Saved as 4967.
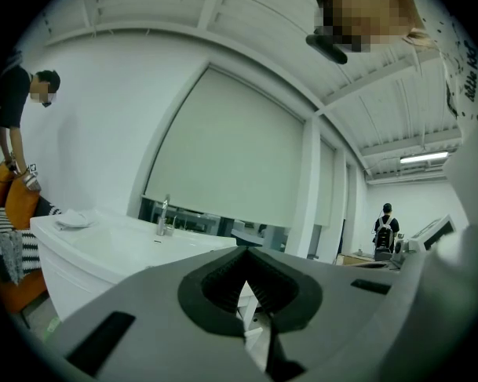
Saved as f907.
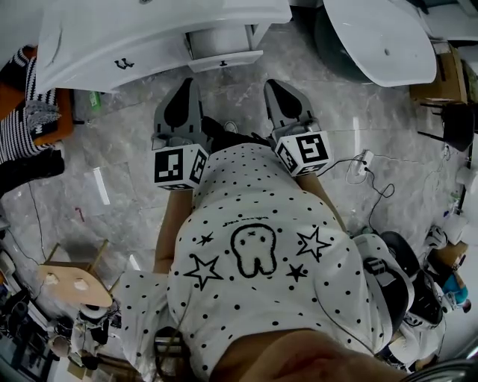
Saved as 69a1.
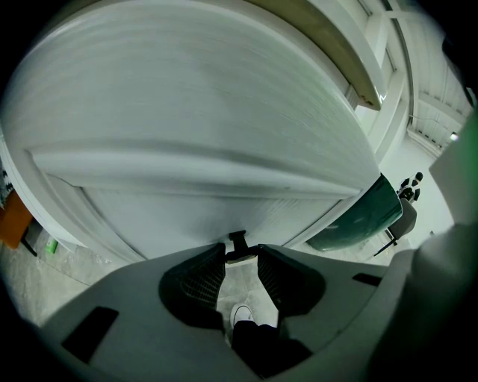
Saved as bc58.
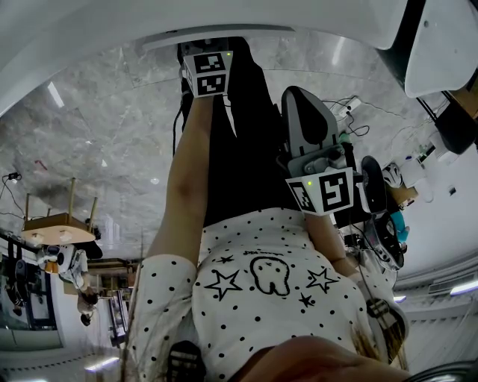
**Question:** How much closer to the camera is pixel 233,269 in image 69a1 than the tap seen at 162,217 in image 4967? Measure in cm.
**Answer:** 14.7 cm

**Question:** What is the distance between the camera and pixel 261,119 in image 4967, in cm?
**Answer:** Approximately 123.2 cm

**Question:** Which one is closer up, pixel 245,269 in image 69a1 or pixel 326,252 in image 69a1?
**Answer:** Pixel 245,269 in image 69a1

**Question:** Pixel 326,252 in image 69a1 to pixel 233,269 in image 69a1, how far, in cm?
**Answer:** Approximately 77.6 cm

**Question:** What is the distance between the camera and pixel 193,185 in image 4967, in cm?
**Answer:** Approximately 93.6 cm

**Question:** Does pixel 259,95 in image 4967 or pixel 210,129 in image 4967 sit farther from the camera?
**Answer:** Pixel 259,95 in image 4967

